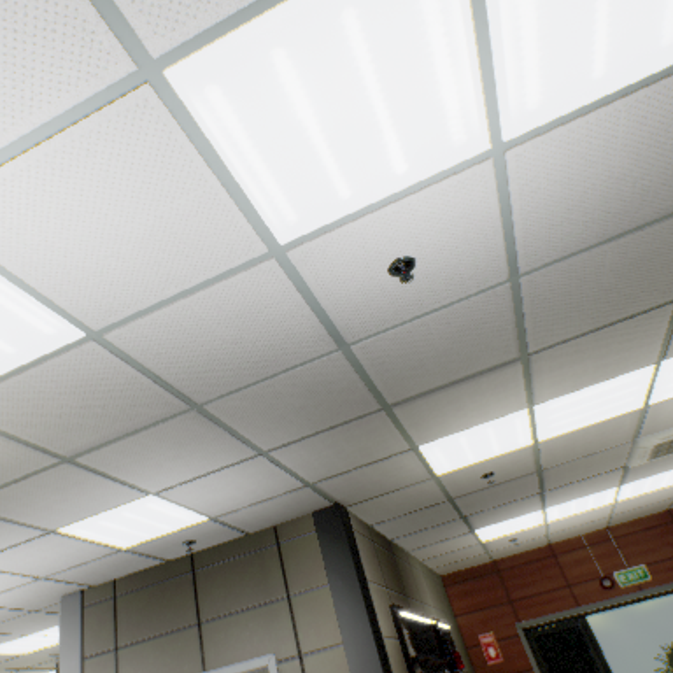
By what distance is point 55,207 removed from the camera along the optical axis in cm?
194

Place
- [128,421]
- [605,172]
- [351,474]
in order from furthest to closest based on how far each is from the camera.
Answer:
[351,474] > [128,421] > [605,172]

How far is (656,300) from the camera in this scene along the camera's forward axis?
386 centimetres

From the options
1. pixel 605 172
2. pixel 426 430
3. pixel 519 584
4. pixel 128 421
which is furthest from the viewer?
pixel 519 584

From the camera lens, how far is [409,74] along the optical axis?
1936mm

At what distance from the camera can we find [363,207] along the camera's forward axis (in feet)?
7.97

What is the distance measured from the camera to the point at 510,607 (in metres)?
10.5

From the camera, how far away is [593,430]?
229 inches

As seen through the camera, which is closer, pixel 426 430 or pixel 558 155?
pixel 558 155

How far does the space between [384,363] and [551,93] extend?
73.3 inches

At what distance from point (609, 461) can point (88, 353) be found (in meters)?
6.18

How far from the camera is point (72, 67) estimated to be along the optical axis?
1.56 meters

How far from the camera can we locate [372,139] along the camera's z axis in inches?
83.5

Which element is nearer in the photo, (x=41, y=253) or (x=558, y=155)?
(x=41, y=253)

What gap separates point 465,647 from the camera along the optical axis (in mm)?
10425

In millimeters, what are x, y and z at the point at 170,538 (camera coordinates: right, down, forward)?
(-1668, 1987, 5481)

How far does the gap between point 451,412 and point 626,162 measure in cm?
239

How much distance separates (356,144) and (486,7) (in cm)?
60

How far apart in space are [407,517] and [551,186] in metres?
5.14

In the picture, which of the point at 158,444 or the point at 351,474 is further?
the point at 351,474

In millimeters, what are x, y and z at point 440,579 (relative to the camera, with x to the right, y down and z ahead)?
(1819, 4437, 10941)

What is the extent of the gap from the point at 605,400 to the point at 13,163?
493cm

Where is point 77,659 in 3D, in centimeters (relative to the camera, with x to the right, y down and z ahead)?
(-279, 344, 585)
